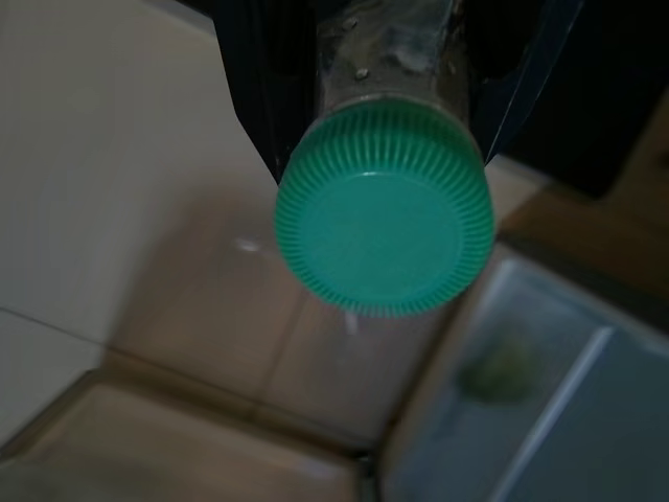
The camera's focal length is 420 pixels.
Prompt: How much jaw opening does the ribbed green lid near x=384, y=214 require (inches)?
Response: 1.3 inches

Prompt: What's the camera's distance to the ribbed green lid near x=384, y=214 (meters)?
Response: 0.061 meters

